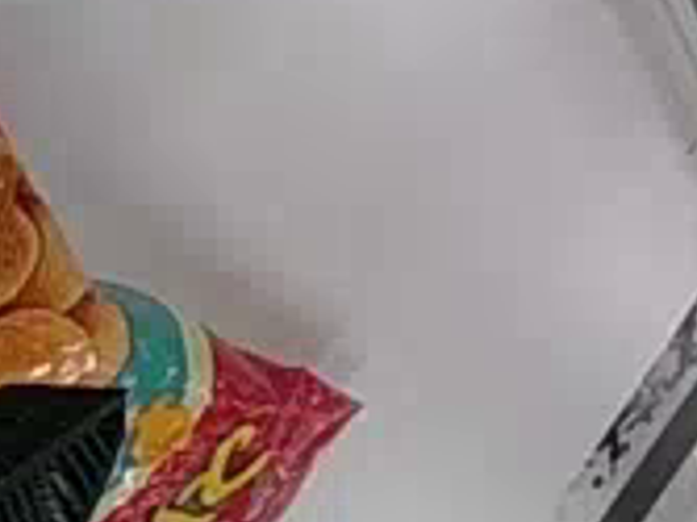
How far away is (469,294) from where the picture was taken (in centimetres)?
47.4

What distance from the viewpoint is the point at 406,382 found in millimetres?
476

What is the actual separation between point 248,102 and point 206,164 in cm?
2.7

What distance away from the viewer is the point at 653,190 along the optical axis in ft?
1.777

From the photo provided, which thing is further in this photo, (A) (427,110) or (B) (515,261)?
(B) (515,261)

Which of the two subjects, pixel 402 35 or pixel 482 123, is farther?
pixel 482 123

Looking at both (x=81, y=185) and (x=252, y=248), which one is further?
(x=252, y=248)

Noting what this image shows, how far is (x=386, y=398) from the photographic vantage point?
0.470 metres

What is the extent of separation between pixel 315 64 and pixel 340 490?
0.238 metres

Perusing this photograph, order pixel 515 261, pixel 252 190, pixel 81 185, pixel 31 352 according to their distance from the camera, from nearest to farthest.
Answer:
pixel 31 352 < pixel 81 185 < pixel 252 190 < pixel 515 261

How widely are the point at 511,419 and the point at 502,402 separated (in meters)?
0.021

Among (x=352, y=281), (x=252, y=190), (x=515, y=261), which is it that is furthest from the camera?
(x=515, y=261)

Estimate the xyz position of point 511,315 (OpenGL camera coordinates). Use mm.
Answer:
(92, -30, -506)

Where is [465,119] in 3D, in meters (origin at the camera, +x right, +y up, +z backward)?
(0.054, 0.065, -0.408)

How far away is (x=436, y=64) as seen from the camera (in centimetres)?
38.0

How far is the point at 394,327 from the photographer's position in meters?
0.448

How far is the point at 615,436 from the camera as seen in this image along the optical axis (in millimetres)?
2562

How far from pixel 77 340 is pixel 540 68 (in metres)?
0.261

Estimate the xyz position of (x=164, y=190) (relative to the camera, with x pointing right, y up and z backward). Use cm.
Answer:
(-6.4, 2.6, -33.0)

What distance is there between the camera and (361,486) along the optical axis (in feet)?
1.615

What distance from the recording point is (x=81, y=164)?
0.305 meters

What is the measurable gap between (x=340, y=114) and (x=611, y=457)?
246.4 cm

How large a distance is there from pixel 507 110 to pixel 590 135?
76 mm
